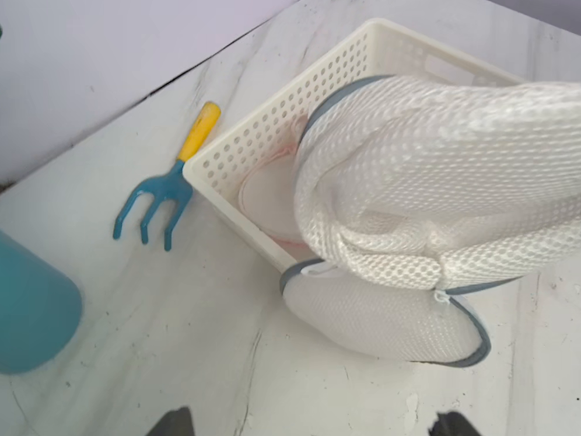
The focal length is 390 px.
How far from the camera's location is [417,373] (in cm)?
36.1

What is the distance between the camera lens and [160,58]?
0.599 metres

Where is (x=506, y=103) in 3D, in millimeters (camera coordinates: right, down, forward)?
(68, -34, 118)

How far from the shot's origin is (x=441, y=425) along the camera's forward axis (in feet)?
0.296

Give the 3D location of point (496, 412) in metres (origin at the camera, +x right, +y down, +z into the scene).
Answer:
(0.182, 0.160, 0.336)

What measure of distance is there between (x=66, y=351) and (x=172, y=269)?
0.407 ft

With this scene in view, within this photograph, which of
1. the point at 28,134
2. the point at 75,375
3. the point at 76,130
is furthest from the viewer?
the point at 76,130

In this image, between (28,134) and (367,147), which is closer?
(367,147)

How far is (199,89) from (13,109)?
0.236 meters

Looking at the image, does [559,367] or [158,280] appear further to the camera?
[158,280]

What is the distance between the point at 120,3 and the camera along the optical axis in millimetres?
522

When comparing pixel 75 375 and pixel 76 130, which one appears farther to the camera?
pixel 76 130

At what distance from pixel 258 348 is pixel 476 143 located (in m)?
0.319

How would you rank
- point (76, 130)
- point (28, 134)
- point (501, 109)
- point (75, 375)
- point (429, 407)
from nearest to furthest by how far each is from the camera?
point (501, 109)
point (429, 407)
point (75, 375)
point (28, 134)
point (76, 130)

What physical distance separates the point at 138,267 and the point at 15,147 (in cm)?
23.8

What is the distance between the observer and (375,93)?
15.4cm

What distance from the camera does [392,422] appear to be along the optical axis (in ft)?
1.128

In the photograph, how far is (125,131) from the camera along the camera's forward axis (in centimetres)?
58.3

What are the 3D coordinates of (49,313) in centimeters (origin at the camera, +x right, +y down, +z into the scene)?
(-22.6, 8.3, 39.1)

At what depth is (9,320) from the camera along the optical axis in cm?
35.7

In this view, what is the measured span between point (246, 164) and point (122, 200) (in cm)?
16.6

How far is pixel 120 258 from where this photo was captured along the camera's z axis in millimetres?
470

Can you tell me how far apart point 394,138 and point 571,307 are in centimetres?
35.9
